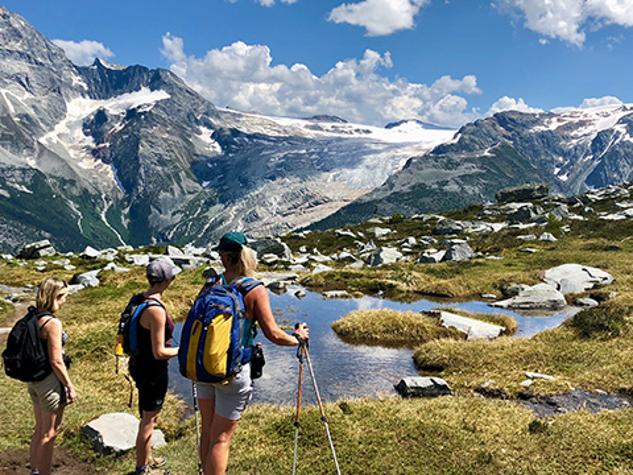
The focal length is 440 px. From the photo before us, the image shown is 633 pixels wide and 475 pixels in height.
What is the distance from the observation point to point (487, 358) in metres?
21.5

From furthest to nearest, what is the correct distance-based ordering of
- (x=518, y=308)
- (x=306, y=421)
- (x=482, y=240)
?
1. (x=482, y=240)
2. (x=518, y=308)
3. (x=306, y=421)

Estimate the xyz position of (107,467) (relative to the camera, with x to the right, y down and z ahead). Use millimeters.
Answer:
(-5671, 6247, 11526)

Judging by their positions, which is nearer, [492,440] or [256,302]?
[256,302]

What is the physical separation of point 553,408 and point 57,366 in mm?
16104

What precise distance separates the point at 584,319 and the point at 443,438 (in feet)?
52.4

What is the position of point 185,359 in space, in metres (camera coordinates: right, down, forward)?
(-2.30, 2.14, 7.50)

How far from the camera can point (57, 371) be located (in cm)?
908

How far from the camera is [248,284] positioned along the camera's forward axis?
25.8 ft

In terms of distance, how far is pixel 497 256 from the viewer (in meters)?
54.6

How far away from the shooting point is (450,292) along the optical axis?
1574 inches

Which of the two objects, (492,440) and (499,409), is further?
(499,409)

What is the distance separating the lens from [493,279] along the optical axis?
4246cm

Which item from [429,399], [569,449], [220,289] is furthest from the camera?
[429,399]

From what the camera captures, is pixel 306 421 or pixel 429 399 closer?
pixel 306 421

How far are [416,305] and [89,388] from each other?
25414mm

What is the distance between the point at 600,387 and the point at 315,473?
1292 centimetres

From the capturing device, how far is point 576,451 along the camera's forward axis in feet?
38.0

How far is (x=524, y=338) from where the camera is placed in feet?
81.5

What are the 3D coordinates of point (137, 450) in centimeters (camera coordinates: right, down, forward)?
(-423, 504, 1008)

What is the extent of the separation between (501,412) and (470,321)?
14.2m

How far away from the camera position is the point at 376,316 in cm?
2899

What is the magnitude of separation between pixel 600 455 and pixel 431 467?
13.6 feet
